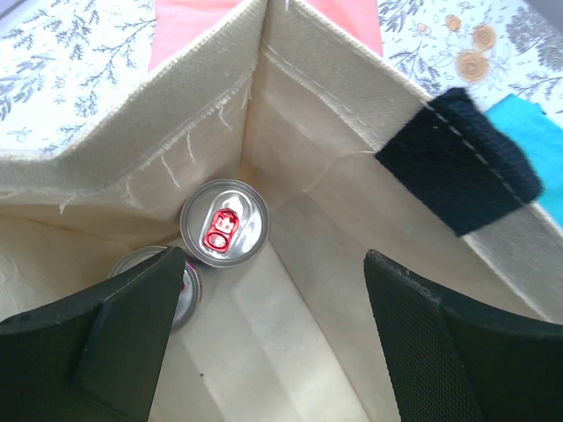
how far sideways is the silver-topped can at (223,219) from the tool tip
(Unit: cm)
Measured left/right from the fingertips, the silver-topped can at (223,219) sits 2.8 centimeters to the left.

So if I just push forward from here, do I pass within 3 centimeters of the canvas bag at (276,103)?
no

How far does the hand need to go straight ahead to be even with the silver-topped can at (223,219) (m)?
Along the gripper's pointing direction, the silver-topped can at (223,219) lies ahead of the fingertips by 0.043 meters.

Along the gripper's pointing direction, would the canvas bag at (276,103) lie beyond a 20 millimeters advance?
yes

